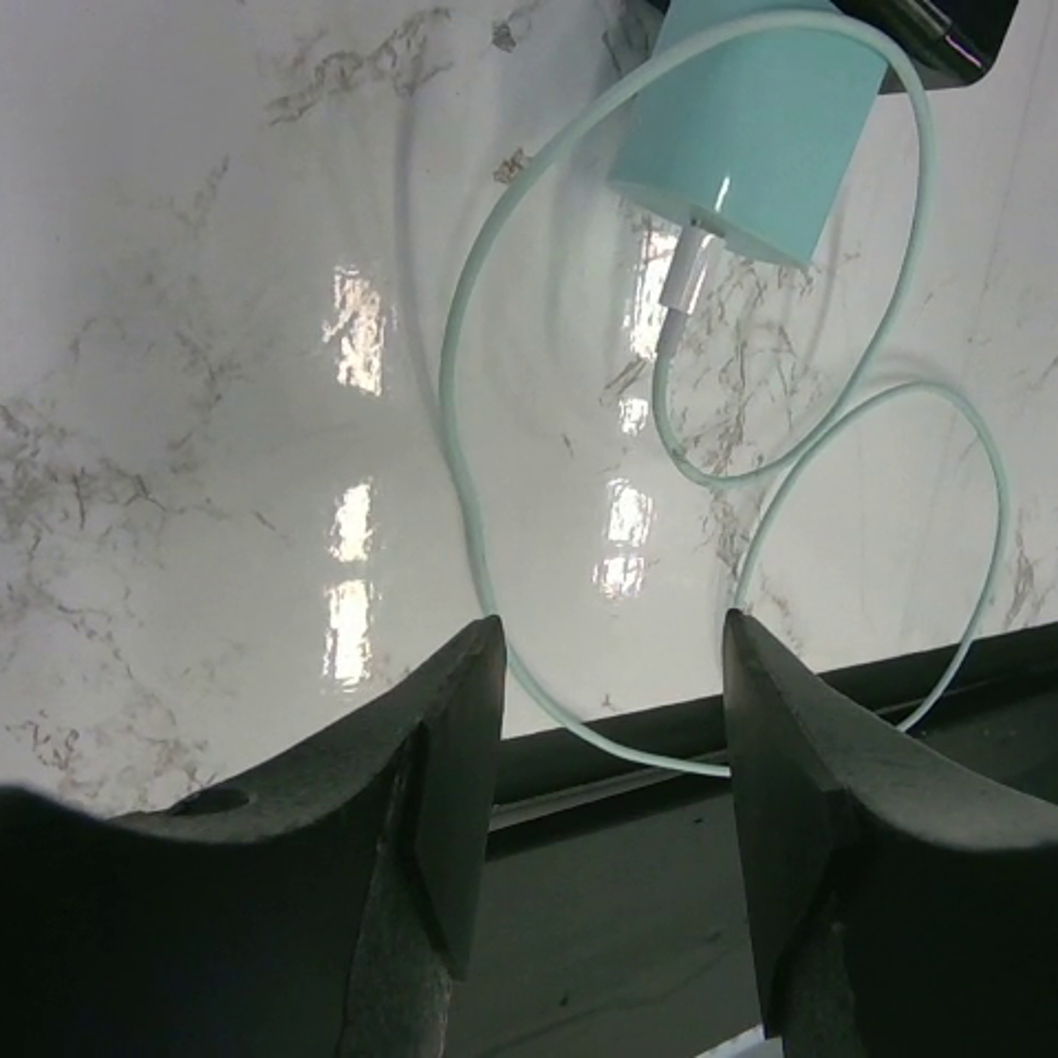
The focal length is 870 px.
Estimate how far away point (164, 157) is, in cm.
14.6
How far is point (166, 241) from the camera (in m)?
0.151
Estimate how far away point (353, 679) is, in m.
0.198
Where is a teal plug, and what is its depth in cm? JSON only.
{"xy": [741, 144], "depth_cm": 15.2}
